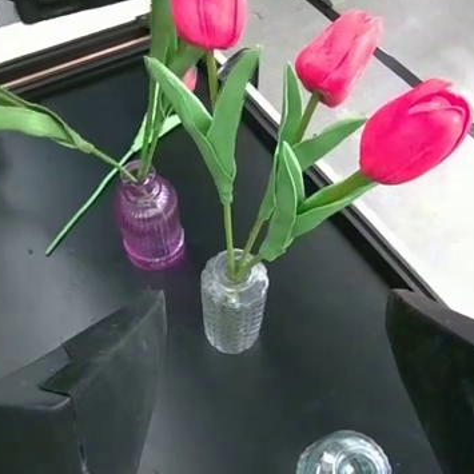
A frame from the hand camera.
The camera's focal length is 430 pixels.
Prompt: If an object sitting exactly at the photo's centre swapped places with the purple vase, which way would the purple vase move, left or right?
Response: right

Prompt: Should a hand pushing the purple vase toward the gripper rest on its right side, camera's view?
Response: no

